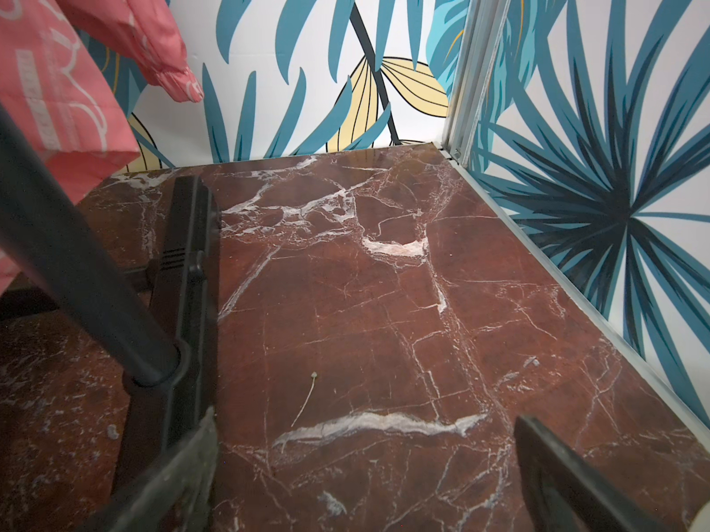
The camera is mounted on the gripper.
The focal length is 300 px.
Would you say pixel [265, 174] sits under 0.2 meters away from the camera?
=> No
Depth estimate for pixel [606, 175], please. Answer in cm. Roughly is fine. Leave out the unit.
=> 27
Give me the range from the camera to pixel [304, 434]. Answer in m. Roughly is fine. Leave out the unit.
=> 0.18
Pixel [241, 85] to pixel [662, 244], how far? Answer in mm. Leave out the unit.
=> 463
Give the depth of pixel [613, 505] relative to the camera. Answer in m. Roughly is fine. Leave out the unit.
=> 0.06
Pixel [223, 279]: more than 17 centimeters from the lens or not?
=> Yes
